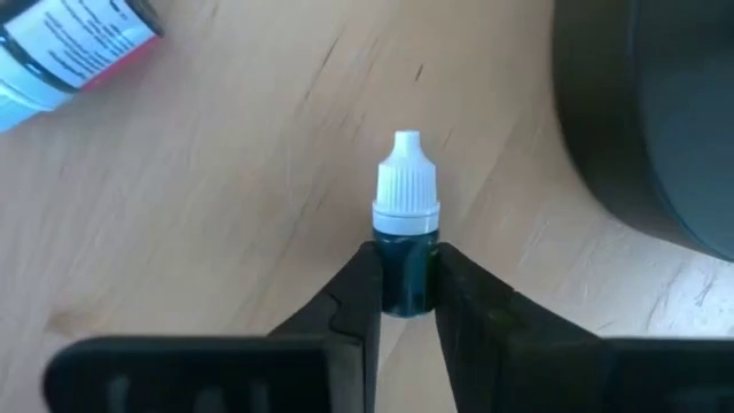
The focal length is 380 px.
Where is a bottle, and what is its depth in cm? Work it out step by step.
Position in the image: (406, 207)
Edge pixels: (406, 131), (406, 317)
Apparent size = 317 − 131 = 186 px
True size ≈ 4.8 cm
Depth = focal length × true size / apparent size = 380 × 4.8 / 186 = 9.8 cm
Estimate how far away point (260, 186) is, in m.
0.097
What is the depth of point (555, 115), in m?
0.110
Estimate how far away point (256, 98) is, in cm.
9.2
